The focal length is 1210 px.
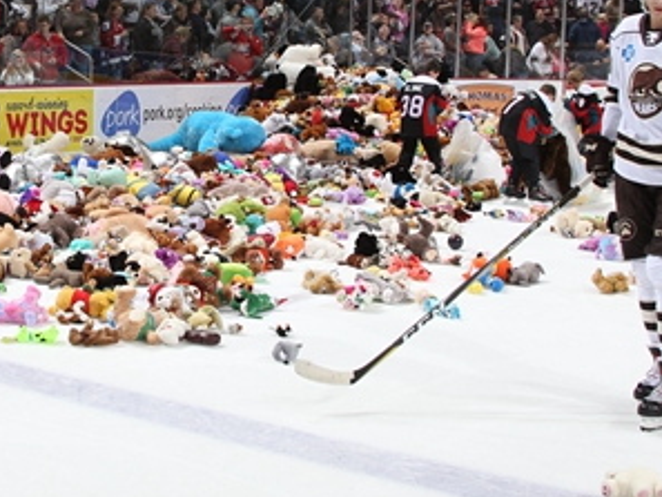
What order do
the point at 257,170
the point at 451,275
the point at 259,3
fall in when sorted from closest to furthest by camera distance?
the point at 451,275
the point at 257,170
the point at 259,3

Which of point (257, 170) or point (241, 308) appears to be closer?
point (241, 308)

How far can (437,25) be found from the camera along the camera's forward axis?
672 inches

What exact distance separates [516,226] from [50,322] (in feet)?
16.5

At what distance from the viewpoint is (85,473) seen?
4074mm

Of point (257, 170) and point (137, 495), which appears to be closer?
point (137, 495)

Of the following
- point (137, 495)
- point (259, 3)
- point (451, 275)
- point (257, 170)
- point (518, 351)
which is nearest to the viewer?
point (137, 495)

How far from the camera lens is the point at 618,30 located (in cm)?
519

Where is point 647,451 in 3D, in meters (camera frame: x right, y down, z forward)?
(1.13, 0.72, 4.63)

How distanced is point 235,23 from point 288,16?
1021mm

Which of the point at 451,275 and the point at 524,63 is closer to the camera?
the point at 451,275

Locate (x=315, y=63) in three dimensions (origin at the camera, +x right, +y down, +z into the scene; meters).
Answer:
(-0.19, -2.33, 15.20)

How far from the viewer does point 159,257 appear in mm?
7241

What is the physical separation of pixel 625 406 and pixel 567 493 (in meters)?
1.13

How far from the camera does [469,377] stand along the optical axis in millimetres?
5510

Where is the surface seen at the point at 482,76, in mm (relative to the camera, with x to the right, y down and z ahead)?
(2126, -2434, 17334)

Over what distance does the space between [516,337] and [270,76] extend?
28.2 ft

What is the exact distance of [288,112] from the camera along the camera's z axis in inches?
537

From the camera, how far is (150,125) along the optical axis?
533 inches

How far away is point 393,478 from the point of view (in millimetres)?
4193

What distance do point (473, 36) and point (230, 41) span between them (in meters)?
4.26

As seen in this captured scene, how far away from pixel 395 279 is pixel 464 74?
34.3 ft

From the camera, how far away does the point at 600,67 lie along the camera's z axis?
17504mm
